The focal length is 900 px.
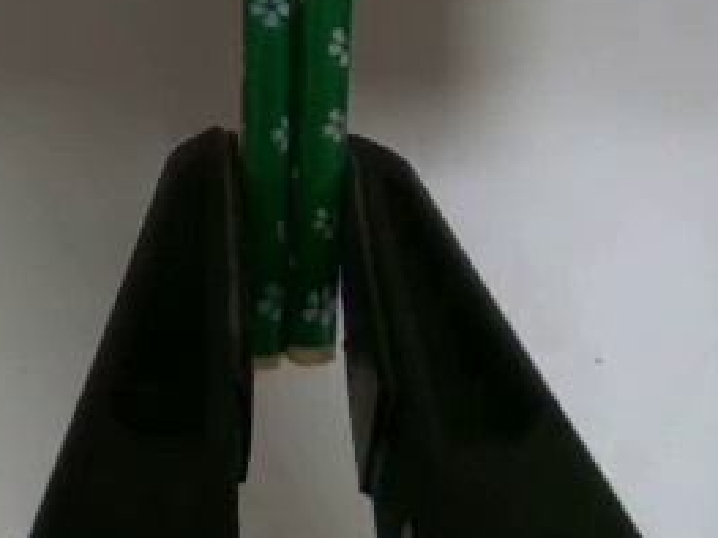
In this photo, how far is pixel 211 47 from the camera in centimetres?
13.7

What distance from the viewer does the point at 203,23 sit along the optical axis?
0.135m

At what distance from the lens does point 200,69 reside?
13.8 centimetres

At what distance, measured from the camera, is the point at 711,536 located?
0.201 meters
